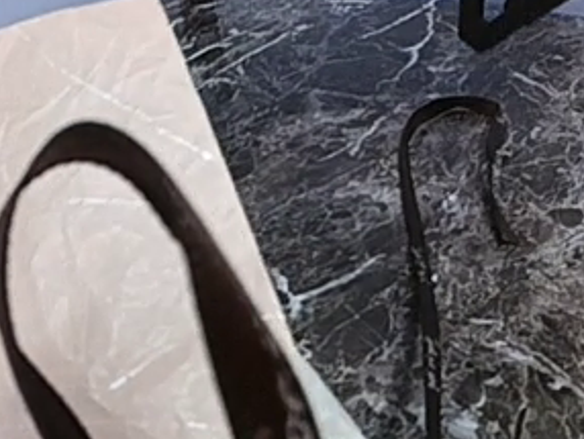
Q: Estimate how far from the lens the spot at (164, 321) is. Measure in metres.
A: 0.113 metres
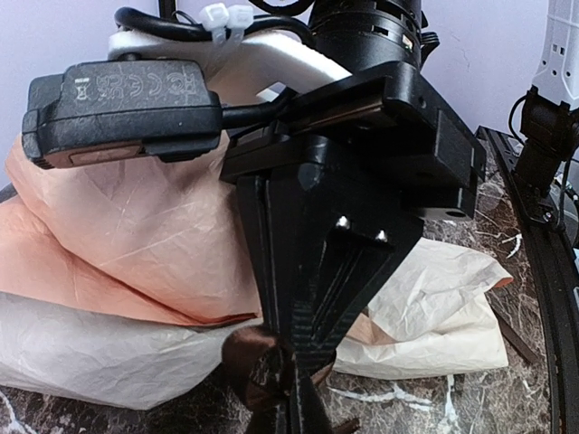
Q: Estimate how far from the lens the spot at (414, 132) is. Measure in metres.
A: 0.080 metres
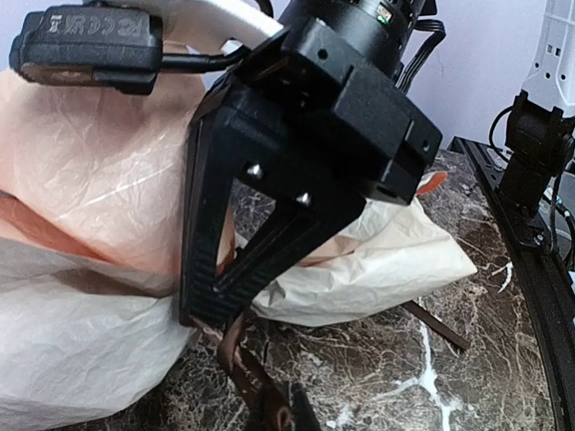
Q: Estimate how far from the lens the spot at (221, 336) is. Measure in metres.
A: 0.128 metres
